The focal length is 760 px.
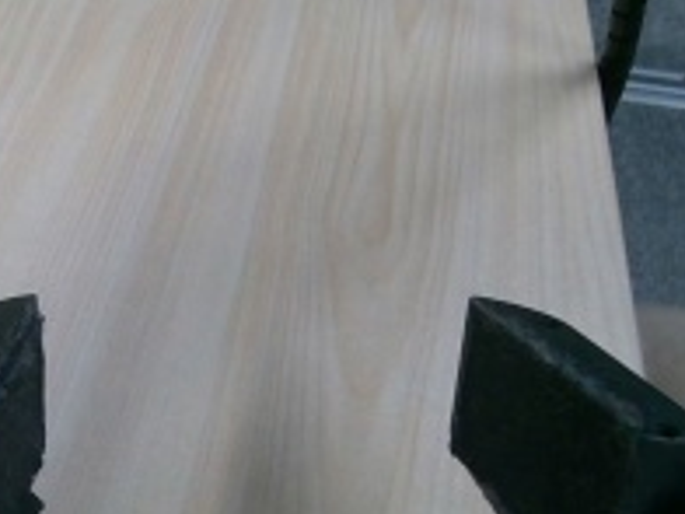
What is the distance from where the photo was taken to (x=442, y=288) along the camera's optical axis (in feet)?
0.706

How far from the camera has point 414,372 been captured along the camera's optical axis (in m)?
0.196

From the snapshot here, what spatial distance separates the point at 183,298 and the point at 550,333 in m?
0.123

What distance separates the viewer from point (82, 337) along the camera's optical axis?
0.187m

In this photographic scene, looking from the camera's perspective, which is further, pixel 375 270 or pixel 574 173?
pixel 574 173

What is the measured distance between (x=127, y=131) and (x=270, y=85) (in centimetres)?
5.3

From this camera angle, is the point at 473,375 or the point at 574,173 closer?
the point at 473,375

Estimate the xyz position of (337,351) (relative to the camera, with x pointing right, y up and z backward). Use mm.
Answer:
(-2, -24, -196)

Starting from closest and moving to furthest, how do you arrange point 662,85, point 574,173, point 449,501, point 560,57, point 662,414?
point 662,414 < point 449,501 < point 574,173 < point 560,57 < point 662,85

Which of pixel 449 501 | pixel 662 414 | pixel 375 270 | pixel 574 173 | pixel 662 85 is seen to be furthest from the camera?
pixel 662 85

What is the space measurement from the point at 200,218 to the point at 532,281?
0.307ft

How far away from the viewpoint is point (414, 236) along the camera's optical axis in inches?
8.90

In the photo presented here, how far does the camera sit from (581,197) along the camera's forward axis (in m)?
0.246

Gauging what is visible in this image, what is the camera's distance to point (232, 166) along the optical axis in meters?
0.235

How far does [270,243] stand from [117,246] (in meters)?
0.044

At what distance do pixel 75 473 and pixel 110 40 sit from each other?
16.8 cm

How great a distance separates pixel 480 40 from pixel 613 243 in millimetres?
98

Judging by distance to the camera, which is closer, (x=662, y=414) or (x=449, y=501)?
(x=662, y=414)

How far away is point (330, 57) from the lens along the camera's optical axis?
276mm

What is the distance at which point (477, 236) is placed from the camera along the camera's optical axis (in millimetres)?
230

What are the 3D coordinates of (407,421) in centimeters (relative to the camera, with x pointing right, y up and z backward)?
(1.5, -4.0, -18.7)

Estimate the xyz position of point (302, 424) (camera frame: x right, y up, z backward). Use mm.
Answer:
(-10, -40, -181)

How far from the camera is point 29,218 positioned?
209 millimetres
